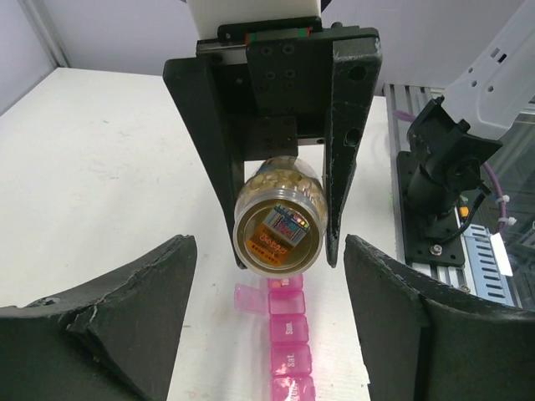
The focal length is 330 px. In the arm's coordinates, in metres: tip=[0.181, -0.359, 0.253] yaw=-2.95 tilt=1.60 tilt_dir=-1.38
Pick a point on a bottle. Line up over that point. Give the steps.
Bottle: at (281, 205)
Spot straight below the gripper: (268, 243)
Offset right in the image ≈ 0.006 m
Offset up in the image ≈ 0.008 m
Image right, in the arm's axes = (cos(yaw), sin(yaw)) = (cos(-2.95), sin(-2.95)) = (-0.982, -0.190)
Image up, in the arm's axes = (-sin(yaw), cos(yaw)) = (0.190, -0.982)
Move = offset right · image right + offset up · image up = 0.006 · (-0.982, -0.190) + 0.008 · (0.190, -0.982) = (-0.004, -0.009) m
Goal = tip + move = (0.181, -0.359) + (-0.004, -0.009) = (0.177, -0.368) m
Distance to move = √((-0.004)² + (-0.009)²) = 0.010 m
Lined up before moving (within 0.02 m)? 0.010 < 0.02, so yes
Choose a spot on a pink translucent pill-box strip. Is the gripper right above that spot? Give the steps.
Pink translucent pill-box strip: at (281, 302)
Spot straight below the gripper: (268, 243)
Offset right in the image ≈ 0.008 m
Offset up in the image ≈ 0.067 m (measured in the arm's xy plane; from this camera angle, the point appears below the landing spot)
Image right, in the arm's axes = (cos(yaw), sin(yaw)) = (cos(-2.95), sin(-2.95)) = (-0.982, -0.190)
Image up, in the arm's axes = (-sin(yaw), cos(yaw)) = (0.190, -0.982)
Move = offset right · image right + offset up · image up = 0.008 · (-0.982, -0.190) + 0.067 · (0.190, -0.982) = (0.005, -0.067) m
Goal = tip + move = (0.181, -0.359) + (0.005, -0.067) = (0.186, -0.426) m
Distance to move = √(0.005² + (-0.067)²) = 0.067 m
Lined up (within 0.02 m)? 0.067 ≥ 0.02, so no
